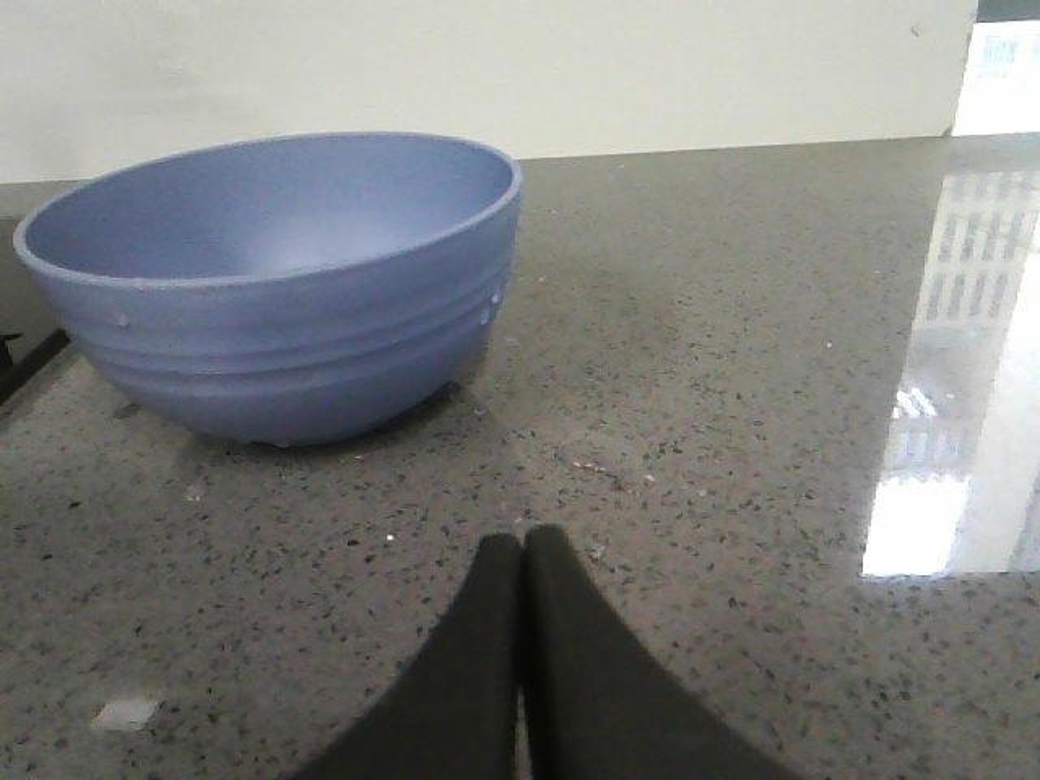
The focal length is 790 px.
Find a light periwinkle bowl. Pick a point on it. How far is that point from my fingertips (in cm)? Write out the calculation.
Where the fingertips would meet: at (531, 589), depth: about 11.7 cm
Light periwinkle bowl: at (280, 291), depth: about 18.8 cm
Forward = object depth - fingertip depth = 18.8 - 11.7 = 7.1 cm
Right of the fingertips: about -5.9 cm
Down from the fingertips: about -5.1 cm
Straight-line distance = sqrt(forward^2 + right^2 + down^2) = sqrt(7.1^2 + (-5.9)^2 + (-5.1)^2) = 10.5 cm
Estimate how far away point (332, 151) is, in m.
0.309
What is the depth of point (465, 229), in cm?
20.9
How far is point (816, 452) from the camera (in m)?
0.240
